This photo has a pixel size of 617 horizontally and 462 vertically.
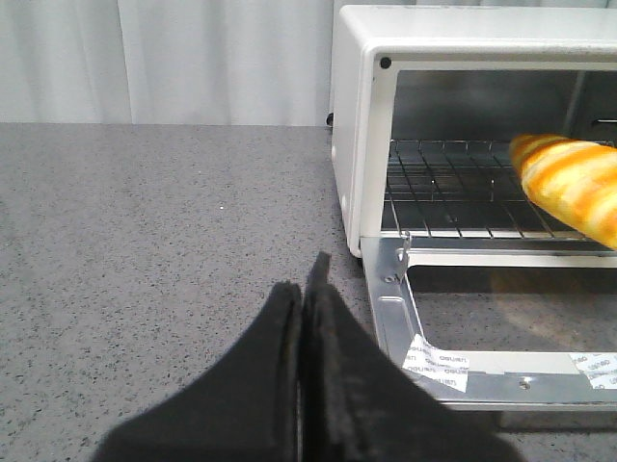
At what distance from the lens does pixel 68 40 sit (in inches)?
27.27

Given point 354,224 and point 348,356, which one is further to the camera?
point 354,224

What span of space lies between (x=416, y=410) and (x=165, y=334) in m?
0.326

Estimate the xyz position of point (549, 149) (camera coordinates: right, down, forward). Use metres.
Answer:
(0.189, -0.047, 0.377)

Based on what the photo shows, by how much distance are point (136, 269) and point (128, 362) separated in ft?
0.366

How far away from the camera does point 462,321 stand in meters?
0.373

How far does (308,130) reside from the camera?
0.750m

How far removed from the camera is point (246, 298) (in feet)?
1.300

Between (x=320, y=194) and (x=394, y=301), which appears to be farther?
(x=320, y=194)

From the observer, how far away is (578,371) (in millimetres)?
292

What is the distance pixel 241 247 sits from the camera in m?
0.460

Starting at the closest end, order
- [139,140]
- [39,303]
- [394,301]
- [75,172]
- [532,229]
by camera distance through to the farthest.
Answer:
[394,301] → [39,303] → [532,229] → [75,172] → [139,140]

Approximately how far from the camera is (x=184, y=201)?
21.29 inches

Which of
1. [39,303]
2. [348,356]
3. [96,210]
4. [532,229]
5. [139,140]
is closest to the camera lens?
[348,356]

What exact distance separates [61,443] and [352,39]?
339mm

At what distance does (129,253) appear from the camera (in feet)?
1.476

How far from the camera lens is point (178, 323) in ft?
1.212

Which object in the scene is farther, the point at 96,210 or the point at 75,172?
the point at 75,172

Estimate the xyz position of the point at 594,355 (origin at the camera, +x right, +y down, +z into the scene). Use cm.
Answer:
(18.0, 9.2, 30.1)

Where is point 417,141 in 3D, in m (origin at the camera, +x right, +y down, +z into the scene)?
(0.142, -0.089, 0.618)

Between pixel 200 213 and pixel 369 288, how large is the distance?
9.54 inches

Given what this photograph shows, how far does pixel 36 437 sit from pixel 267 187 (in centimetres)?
35.2
